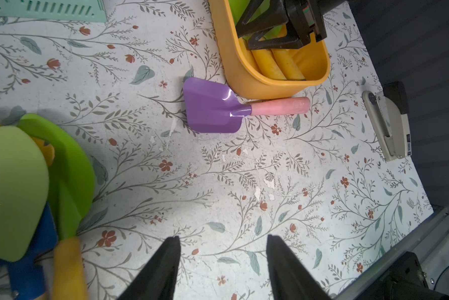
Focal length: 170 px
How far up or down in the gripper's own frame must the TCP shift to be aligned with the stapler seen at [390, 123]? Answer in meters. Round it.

For the arm to point straight at the stapler seen at [390, 123], its up/down shift in the end effector's frame is 0.03 meters down.

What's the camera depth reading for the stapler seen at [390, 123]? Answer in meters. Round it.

Depth: 0.35 meters.

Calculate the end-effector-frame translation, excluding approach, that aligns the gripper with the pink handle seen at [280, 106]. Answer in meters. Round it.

Slide 0.09 meters to the right and 0.03 meters up.

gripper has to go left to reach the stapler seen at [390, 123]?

no

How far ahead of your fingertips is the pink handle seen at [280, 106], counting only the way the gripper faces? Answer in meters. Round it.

Still 0.19 meters.

